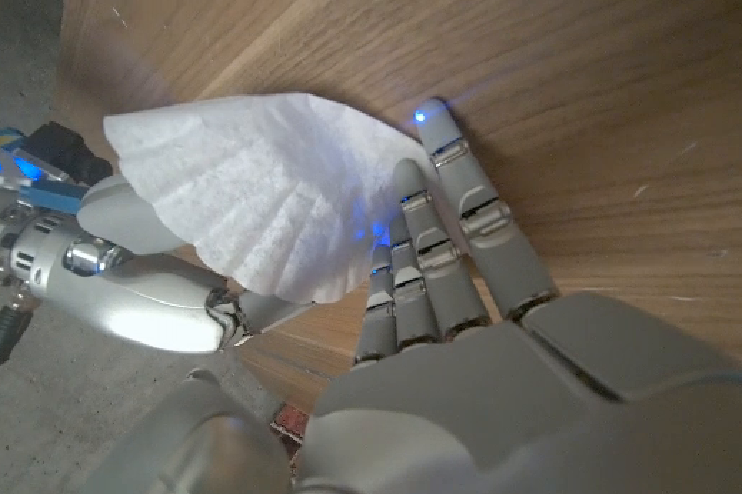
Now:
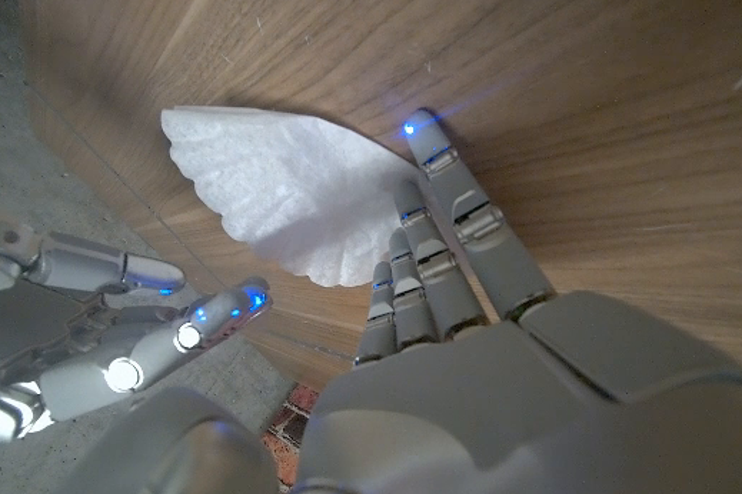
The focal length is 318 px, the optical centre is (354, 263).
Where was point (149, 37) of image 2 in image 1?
[203, 72]
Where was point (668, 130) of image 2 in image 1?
[629, 186]
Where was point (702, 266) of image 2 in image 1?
[663, 295]
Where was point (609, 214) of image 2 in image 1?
[587, 248]
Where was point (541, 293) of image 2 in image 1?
on the gripper
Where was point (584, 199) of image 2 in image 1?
[566, 234]
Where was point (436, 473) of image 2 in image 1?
on the gripper
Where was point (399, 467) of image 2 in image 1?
on the gripper
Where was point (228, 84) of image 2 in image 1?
hidden
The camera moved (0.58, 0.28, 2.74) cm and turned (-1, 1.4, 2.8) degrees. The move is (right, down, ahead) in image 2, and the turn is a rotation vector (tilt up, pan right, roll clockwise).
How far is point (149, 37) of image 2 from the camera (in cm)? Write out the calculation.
Same point in image 1: (203, 72)
Lens distortion: small, but non-square pixels can throw off triangulation
Depth ≈ 18.9 cm
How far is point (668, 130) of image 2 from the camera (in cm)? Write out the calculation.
Same point in image 1: (629, 186)
Lens distortion: small, but non-square pixels can throw off triangulation
Depth ≈ 9.8 cm
